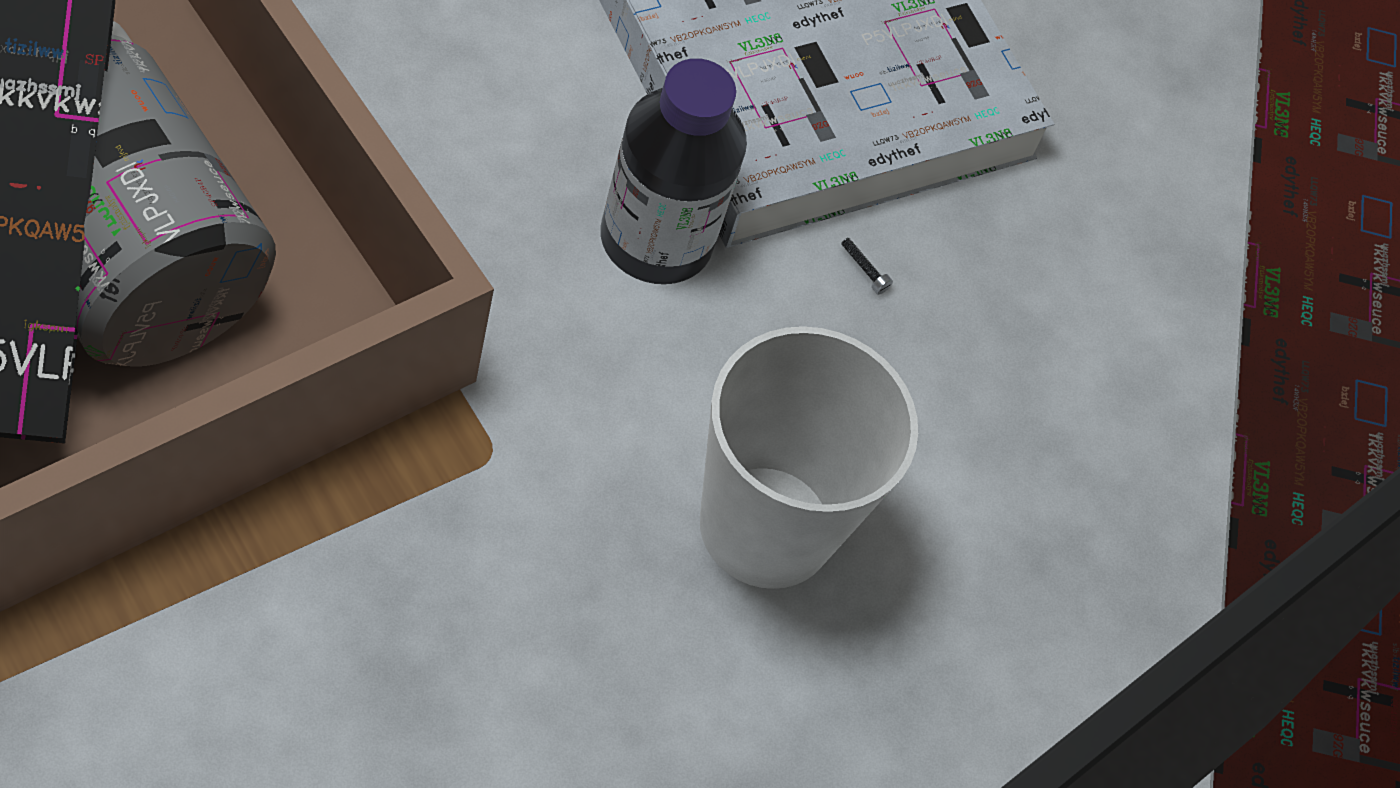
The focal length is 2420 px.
Is distance camera to the cup at (801, 447) smaller than 800 mm?

no

Work out how far the cup at (801, 447) is from the spot at (650, 30). (in mm)

221 mm

Measure the straight-line distance from the bottle at (674, 175) to the bolt at (868, 267). (in mm)

126 mm

How far is the bolt at (868, 267) from me, looking through this camera in mm?

1095 mm

Can you tell how far the bottle at (674, 175) is from the camera in mm?

1010 mm

The spot at (629, 129) from the spot at (402, 63), distance in mm?

148 mm

